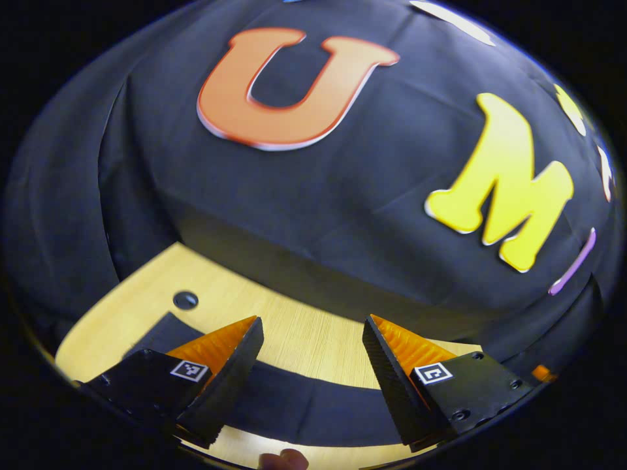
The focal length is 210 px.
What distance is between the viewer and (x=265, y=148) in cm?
30.3

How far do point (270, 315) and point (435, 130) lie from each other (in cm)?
50.3

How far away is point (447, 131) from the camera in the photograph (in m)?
0.235

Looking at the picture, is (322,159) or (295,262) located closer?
(322,159)

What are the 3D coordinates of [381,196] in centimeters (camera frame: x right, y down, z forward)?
(10.3, -6.7, 30.4)

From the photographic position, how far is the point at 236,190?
1.113ft

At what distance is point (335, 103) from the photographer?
255mm

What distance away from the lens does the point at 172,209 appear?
0.393m

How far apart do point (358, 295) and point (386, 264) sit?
0.107 meters

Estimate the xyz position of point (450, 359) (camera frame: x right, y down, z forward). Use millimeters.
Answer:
(64, 66, 65)

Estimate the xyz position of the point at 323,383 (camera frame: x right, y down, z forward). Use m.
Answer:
(0.016, 0.314, 0.297)

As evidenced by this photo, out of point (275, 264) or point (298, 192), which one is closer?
point (298, 192)

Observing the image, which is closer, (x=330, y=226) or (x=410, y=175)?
(x=410, y=175)

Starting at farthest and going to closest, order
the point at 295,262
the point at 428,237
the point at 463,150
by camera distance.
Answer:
the point at 295,262 > the point at 428,237 > the point at 463,150

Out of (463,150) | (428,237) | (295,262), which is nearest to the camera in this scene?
(463,150)

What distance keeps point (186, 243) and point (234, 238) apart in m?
0.184

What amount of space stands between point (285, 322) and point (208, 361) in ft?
1.197

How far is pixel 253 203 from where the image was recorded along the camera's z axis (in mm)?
346

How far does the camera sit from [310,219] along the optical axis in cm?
34.0

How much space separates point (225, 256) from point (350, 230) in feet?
0.936

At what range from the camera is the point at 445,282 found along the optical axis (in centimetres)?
33.9

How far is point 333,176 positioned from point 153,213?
1.508ft

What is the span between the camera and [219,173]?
0.329 m
